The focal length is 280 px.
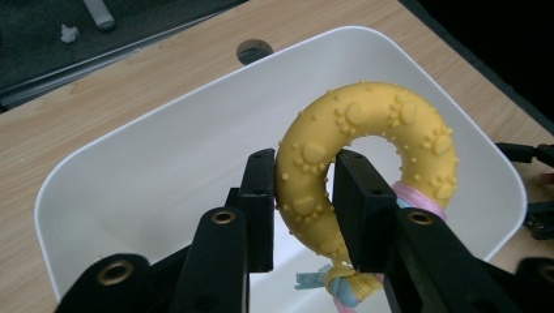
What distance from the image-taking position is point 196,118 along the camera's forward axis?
7.96 inches

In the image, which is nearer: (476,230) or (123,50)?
(476,230)

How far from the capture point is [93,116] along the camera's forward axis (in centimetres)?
32.7

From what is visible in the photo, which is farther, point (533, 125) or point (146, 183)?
point (533, 125)

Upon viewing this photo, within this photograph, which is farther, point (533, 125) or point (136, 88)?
point (533, 125)

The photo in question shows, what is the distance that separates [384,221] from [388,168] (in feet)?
0.759

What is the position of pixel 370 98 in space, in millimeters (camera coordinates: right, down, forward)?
(29, -18, 87)

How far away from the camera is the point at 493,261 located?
307 millimetres

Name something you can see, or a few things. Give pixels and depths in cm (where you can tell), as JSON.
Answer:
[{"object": "white bin", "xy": [162, 157], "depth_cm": 21.6}, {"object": "yellow ring toy", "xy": [380, 108]}]

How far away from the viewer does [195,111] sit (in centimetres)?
19.6

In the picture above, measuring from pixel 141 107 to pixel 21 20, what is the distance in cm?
123.6

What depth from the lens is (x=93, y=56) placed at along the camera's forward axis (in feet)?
3.443

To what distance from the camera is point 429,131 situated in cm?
8.7

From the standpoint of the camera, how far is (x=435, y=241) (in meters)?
0.061

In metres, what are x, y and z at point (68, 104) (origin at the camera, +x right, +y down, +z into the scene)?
(-0.244, -0.061, 0.330)

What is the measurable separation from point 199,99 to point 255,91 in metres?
0.048

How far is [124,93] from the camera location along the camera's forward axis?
0.342 m

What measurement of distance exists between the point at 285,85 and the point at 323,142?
0.157 metres
